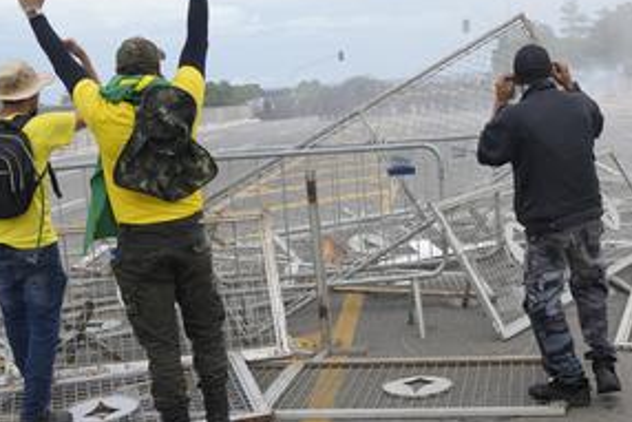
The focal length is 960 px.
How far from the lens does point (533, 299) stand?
4.90 metres

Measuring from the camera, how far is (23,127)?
490 cm

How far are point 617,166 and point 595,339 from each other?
11.1 ft

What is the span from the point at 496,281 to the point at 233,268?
1.97m

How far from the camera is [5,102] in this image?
16.3 ft

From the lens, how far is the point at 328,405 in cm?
518

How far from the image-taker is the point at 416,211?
25.4ft

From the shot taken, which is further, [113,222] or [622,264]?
[622,264]

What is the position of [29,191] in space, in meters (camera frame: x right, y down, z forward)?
(-1.37, -0.10, 4.84)

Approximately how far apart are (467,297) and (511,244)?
571 millimetres

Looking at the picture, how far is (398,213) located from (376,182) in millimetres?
333

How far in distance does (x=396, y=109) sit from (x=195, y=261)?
3.76 meters

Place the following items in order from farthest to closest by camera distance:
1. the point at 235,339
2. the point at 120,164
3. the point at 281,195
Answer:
1. the point at 281,195
2. the point at 235,339
3. the point at 120,164

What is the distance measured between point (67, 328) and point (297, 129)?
129ft

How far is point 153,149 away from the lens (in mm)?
4346

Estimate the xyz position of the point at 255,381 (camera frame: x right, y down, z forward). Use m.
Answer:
(-0.34, 0.98, 5.64)

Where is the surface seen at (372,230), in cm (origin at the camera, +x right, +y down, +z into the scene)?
(50, 17, 841)

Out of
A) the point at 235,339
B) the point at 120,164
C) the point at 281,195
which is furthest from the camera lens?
the point at 281,195

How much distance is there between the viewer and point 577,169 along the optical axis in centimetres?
483

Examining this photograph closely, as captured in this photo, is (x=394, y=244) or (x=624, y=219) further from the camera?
(x=624, y=219)

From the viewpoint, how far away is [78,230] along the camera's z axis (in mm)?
5930

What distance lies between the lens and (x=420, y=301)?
6937 mm

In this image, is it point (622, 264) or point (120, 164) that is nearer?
point (120, 164)
